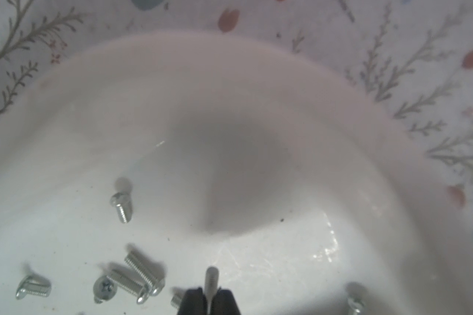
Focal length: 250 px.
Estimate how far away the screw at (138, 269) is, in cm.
12.5
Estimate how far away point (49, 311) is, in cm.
15.2
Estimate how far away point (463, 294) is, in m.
0.103
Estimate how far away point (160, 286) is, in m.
0.128
